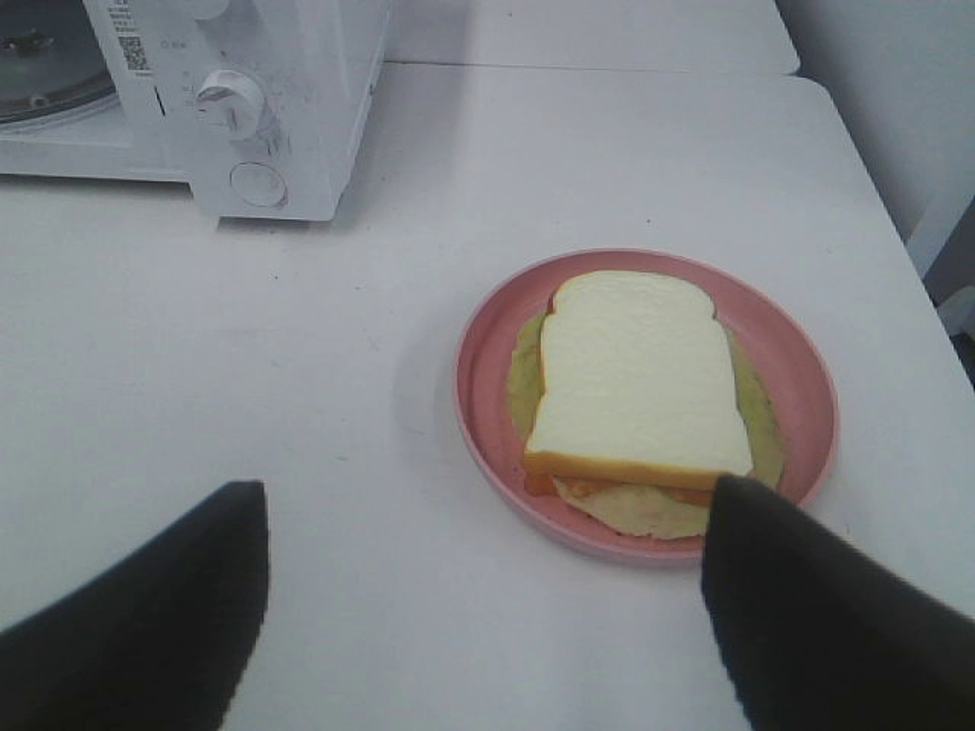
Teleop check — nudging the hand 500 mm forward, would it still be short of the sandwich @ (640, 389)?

no

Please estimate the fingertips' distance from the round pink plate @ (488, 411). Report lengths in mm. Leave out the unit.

311

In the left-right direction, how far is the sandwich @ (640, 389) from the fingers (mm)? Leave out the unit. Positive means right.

84

